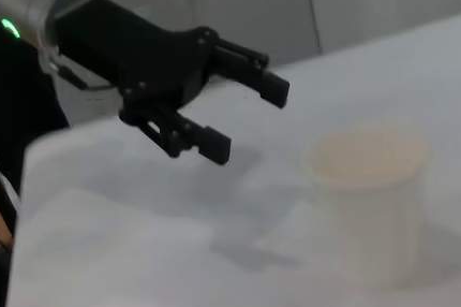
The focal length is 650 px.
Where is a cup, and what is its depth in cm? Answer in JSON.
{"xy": [367, 167], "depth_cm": 40.0}
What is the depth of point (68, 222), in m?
0.530
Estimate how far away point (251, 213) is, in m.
0.497
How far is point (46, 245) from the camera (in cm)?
50.7
